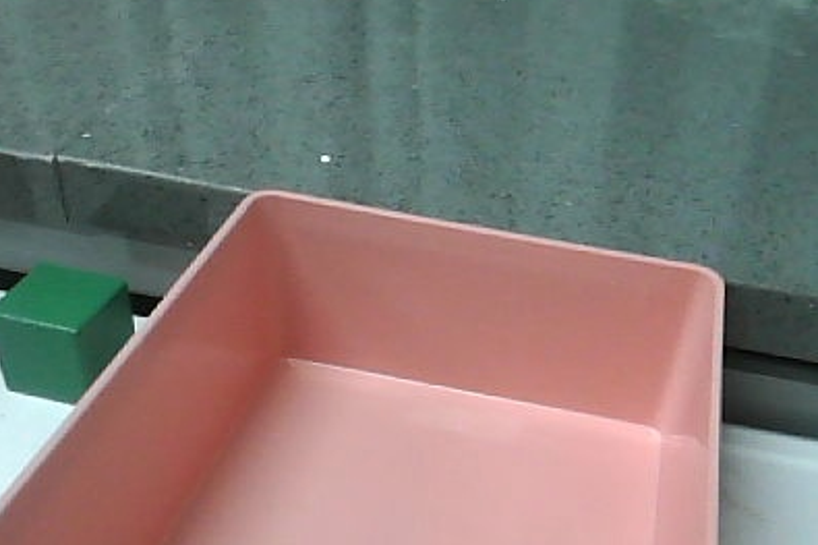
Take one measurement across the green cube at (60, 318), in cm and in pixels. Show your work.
Real size: about 6.6 cm
Opposite edges: (45, 397), (70, 271)
Size in pixels = sqrt((70 - 45)^2 + (397 - 271)^2) = 128 px
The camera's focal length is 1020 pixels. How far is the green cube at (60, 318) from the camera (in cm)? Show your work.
Depth = focal length * real size / size in pixels = 1020 * 6.6 / 128 = 52.6 cm
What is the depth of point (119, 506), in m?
0.408
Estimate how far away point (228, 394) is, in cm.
50.1
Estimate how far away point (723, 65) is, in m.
0.739
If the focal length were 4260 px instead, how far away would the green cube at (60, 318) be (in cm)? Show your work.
Depth = focal length * real size / size in pixels = 4260 * 6.6 / 128 = 219.7 cm
